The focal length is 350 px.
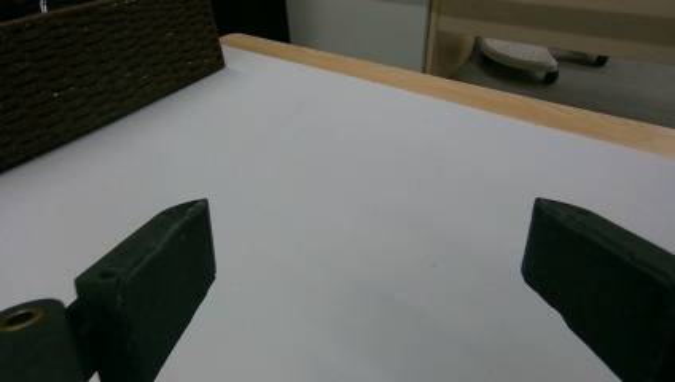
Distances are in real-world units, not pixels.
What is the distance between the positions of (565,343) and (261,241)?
207 millimetres

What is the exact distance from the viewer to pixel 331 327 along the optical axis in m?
0.213

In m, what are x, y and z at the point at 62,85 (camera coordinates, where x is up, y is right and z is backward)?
(0.113, -0.293, -0.368)

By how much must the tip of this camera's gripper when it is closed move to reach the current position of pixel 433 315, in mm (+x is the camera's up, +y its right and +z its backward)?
(-71, 51, -102)

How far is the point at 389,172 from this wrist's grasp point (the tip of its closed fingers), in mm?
209

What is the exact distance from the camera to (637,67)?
1.679 meters

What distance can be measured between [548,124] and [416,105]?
0.488 feet

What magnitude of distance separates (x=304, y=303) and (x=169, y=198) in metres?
0.169

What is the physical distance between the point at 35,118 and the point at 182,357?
0.322 meters

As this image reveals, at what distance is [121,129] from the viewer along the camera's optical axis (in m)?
0.407

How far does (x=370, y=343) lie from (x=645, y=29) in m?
1.355

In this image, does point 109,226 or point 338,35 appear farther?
point 338,35

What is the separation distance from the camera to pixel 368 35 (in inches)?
60.59

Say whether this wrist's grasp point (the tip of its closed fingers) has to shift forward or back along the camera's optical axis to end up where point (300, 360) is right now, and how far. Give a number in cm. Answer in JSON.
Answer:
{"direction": "forward", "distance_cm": 8.7}

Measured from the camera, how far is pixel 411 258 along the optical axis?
0.246 meters

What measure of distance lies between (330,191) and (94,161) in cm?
25.9

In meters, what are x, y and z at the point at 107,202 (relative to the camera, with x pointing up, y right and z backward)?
(-0.011, -0.208, -0.312)

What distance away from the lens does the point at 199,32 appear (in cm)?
47.1

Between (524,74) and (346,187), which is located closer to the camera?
(346,187)

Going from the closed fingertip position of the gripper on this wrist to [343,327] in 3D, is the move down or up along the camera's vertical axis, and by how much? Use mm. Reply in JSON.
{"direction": "down", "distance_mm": 77}

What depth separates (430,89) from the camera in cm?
46.6

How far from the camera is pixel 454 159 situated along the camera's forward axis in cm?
32.4

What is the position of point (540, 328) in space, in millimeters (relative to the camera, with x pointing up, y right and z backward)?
(-82, 120, -203)

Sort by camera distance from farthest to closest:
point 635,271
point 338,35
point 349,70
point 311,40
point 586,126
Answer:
point 311,40, point 338,35, point 349,70, point 586,126, point 635,271

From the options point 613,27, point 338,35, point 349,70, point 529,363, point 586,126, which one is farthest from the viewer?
point 338,35

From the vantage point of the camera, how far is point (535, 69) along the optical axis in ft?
5.256
